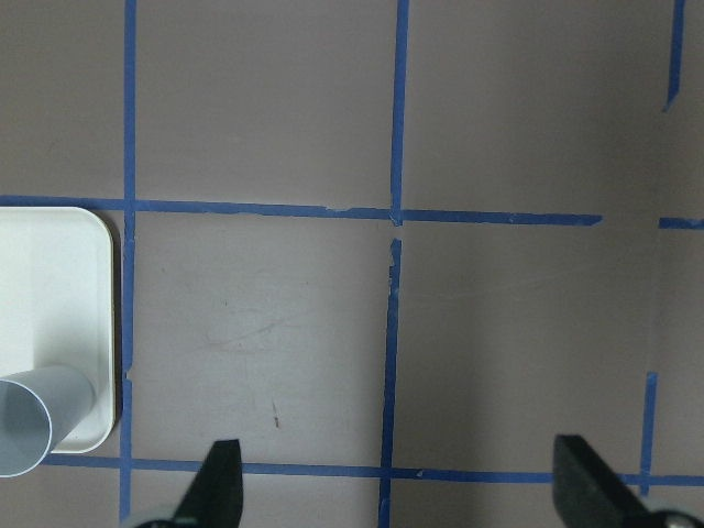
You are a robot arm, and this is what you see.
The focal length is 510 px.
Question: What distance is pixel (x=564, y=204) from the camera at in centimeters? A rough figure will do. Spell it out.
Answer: forty-six centimetres

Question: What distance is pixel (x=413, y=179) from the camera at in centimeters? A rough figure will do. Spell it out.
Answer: forty-six centimetres

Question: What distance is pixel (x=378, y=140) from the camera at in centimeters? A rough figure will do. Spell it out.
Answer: forty-six centimetres

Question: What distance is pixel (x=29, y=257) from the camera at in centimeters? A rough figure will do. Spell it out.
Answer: forty-six centimetres

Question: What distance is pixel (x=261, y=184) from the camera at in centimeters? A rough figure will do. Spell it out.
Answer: forty-six centimetres

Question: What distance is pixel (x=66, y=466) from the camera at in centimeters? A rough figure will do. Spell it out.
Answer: forty-eight centimetres

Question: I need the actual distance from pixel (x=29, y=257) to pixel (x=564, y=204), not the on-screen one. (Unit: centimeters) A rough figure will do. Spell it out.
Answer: forty-nine centimetres

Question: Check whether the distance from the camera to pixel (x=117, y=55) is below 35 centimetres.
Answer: nope

